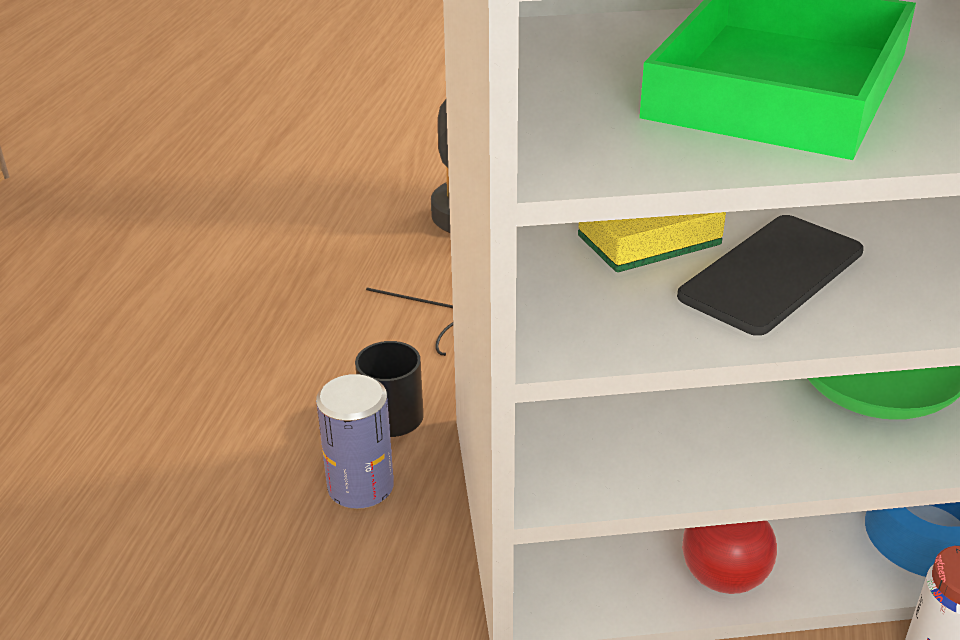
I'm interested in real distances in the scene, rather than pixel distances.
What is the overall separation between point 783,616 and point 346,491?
1.363 ft

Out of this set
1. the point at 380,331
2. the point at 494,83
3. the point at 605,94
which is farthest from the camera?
the point at 380,331

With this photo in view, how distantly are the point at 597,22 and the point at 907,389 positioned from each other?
41.6 centimetres

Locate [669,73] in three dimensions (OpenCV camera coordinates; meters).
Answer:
(0.127, -0.165, 0.737)

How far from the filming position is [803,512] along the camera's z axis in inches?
33.99

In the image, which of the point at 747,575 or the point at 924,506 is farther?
the point at 924,506

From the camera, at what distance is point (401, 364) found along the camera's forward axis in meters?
1.183

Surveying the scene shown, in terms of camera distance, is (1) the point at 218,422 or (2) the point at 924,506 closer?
(2) the point at 924,506

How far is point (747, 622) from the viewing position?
0.938 m

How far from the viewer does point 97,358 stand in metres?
1.277

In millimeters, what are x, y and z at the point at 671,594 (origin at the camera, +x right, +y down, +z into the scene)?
(168, 241, 964)

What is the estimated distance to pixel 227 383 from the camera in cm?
123.7

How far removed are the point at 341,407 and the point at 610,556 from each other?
0.281 metres

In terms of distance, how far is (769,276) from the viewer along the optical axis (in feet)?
2.767

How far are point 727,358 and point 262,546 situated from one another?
0.498 meters

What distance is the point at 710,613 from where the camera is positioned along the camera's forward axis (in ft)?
3.105

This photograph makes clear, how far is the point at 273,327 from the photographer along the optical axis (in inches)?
52.08
